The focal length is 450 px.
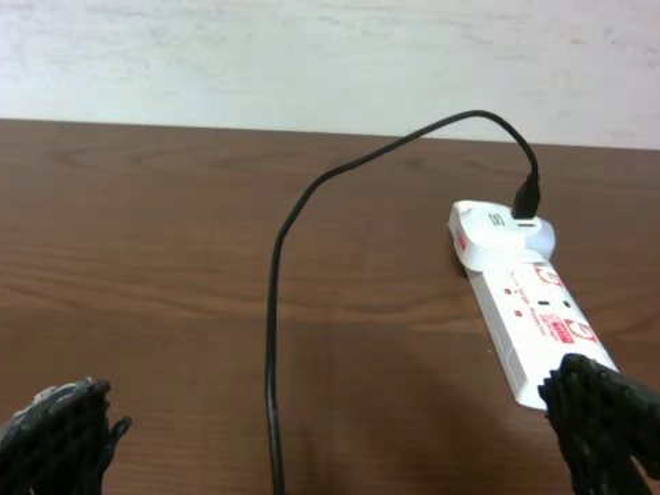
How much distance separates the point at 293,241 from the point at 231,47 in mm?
289

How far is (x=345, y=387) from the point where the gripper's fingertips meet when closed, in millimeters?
191

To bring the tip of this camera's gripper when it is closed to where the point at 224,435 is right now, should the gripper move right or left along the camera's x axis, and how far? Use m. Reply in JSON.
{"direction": "left", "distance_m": 0.055}

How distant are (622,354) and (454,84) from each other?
1.225ft

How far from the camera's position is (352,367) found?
29.0 cm

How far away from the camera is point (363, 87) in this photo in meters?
0.56

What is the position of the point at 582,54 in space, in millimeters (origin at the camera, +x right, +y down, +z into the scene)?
(300, -230, 537)

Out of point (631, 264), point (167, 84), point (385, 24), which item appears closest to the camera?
point (631, 264)

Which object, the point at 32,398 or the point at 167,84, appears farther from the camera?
the point at 167,84

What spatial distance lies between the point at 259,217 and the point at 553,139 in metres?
0.42

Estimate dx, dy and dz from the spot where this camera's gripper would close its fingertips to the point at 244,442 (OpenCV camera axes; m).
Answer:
(-0.044, 0.073, 0.150)

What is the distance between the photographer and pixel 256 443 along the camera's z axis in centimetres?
24.5

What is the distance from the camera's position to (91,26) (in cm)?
52.3

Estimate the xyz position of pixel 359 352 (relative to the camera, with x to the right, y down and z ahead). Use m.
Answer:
(0.020, 0.070, 0.300)

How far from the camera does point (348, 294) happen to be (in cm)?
34.6

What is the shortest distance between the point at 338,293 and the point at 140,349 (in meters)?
0.15

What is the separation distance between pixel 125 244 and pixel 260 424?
0.709ft

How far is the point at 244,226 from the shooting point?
0.41 m

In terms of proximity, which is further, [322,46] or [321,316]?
[322,46]

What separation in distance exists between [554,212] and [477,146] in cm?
16.1

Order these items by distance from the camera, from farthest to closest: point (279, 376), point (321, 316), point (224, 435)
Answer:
point (321, 316) > point (279, 376) > point (224, 435)

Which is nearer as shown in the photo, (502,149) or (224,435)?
(224,435)

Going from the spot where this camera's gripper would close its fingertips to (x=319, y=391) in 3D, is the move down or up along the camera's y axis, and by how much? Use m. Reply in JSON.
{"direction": "down", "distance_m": 0.054}

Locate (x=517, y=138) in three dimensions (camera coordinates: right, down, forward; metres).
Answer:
(0.239, -0.140, 0.576)

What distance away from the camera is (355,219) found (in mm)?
432

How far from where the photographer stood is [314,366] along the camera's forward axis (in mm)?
290

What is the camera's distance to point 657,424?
0.07 m
